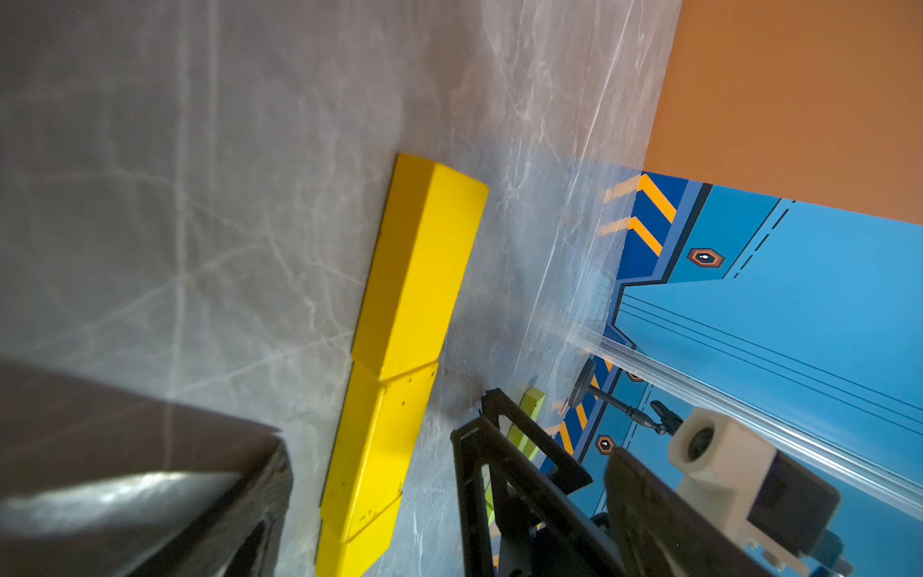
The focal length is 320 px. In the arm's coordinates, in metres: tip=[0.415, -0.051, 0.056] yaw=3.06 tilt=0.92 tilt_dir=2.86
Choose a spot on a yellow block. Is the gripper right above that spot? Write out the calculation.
Yellow block: at (434, 209)
Going straight down, the gripper lands at: (393, 418)
Error right in the picture ≈ 0.023 m
Error up in the picture ≈ 0.061 m
Picture right, in the arm's axes = (cos(yaw), sin(yaw)) = (cos(3.06), sin(3.06)) = (-0.997, 0.082)
Picture up, in the arm's axes = (-sin(yaw), cos(yaw)) = (-0.082, -0.997)
Move = error right * picture right + error up * picture up = 0.023 * (-0.997, 0.082) + 0.061 * (-0.082, -0.997) = (-0.028, -0.059) m
New position = tip + move = (0.415, -0.051) + (-0.028, -0.059) = (0.387, -0.110) m
Length of the move = sqrt((-0.028)^2 + (-0.059)^2) = 0.065 m
Lined up (within 0.02 m)? 0.065 >= 0.02, so no
